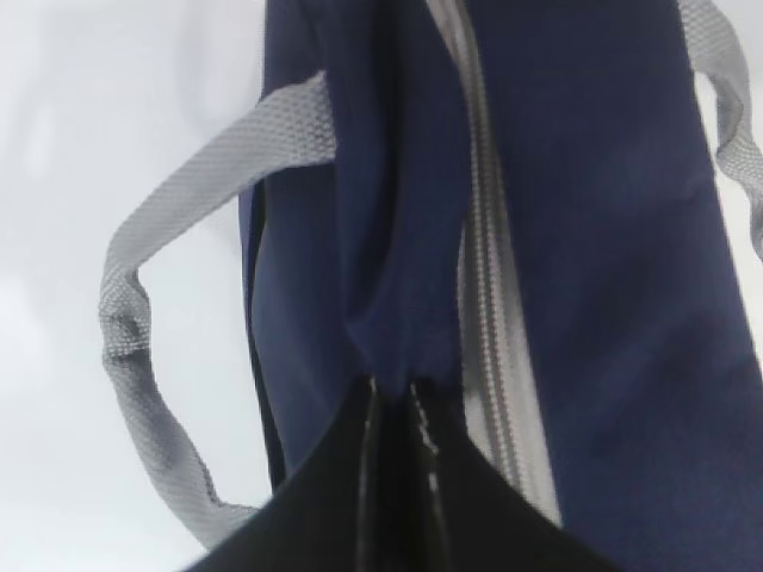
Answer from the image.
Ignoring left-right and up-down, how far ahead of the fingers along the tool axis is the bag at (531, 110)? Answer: 6 cm.
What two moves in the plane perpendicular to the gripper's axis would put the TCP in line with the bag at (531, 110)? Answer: Right by 4 cm, then up by 6 cm.
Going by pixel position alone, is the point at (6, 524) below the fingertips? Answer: Yes.
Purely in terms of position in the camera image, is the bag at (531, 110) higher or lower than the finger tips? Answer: Higher.
